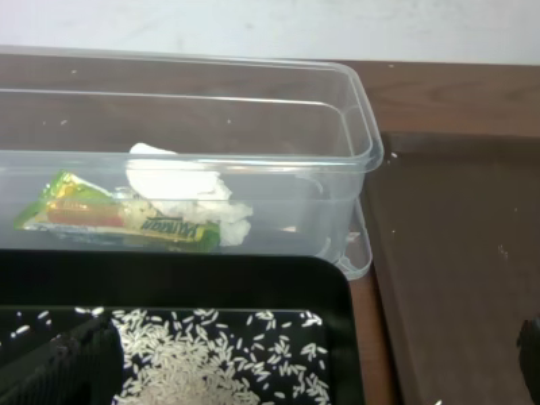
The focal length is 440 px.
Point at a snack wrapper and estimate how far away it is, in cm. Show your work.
Position in the image: (95, 216)
Edge pixels: (38, 199), (218, 235)
Apparent size = √((218 − 38)² + (235 − 199)²) = 184 px
Real size ≈ 10.1 cm
Depth = focal length × real size ÷ apparent size = 440 × 10.1 ÷ 184 = 24.2 cm
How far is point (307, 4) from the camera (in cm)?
54.6
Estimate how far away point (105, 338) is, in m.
0.091
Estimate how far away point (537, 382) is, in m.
0.086
